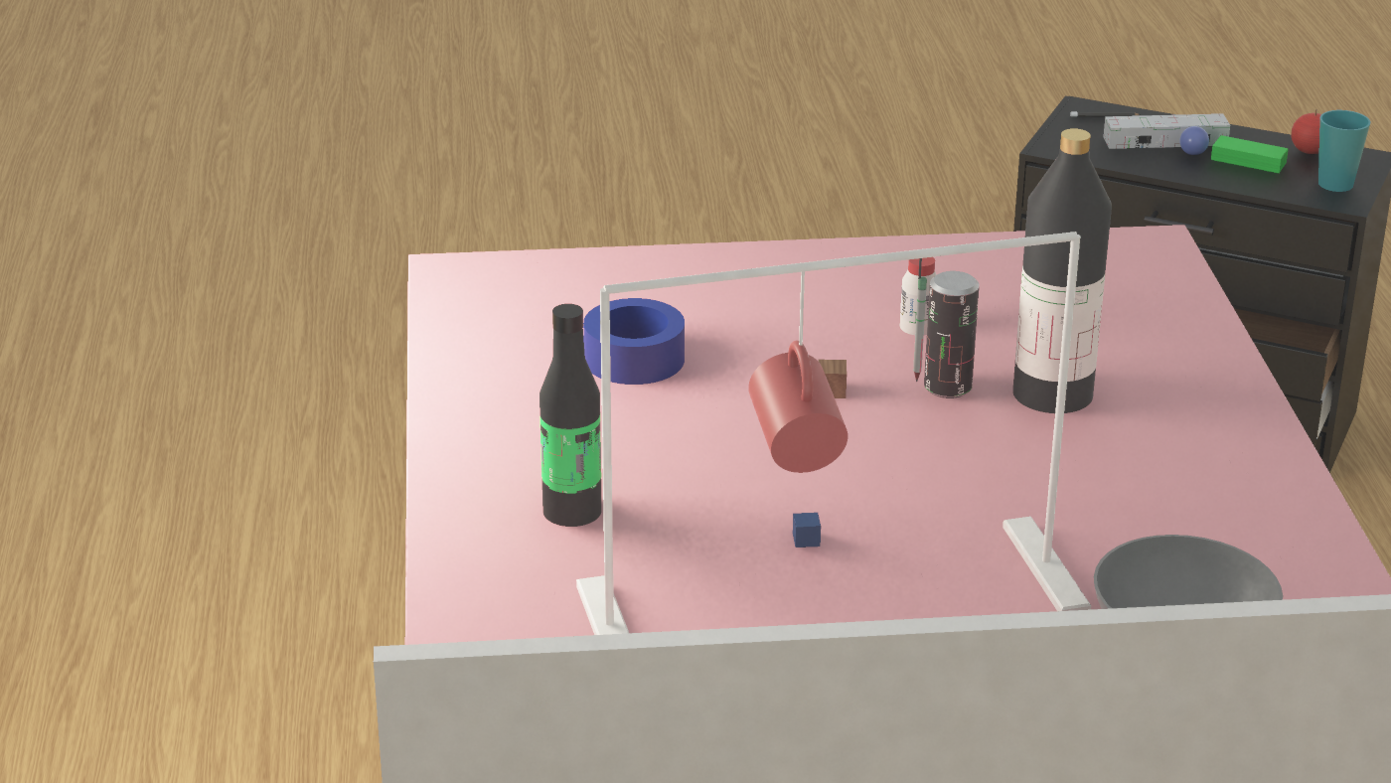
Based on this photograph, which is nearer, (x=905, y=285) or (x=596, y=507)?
(x=596, y=507)

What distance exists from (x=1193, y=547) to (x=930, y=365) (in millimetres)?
438

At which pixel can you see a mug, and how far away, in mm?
(798, 411), 2262 mm

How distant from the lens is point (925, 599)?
243.2 centimetres

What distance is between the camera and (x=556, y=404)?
2.470 meters

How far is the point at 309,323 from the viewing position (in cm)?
458.2

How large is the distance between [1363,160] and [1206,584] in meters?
1.839

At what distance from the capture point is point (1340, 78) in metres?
5.573

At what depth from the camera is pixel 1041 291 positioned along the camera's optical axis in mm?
2670

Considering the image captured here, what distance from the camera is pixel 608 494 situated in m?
2.298

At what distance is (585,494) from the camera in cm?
252.4

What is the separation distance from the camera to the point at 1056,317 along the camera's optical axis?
2677 mm

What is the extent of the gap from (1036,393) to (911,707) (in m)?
0.782

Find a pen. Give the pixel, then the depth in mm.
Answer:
(919, 326), 2292 mm

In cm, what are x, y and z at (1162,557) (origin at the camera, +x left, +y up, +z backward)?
(-44.9, -16.0, -242.1)

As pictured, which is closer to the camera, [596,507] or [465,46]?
[596,507]

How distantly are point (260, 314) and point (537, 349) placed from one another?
6.119 ft

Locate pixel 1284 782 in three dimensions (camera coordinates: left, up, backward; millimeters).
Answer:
(-489, -325, -2094)
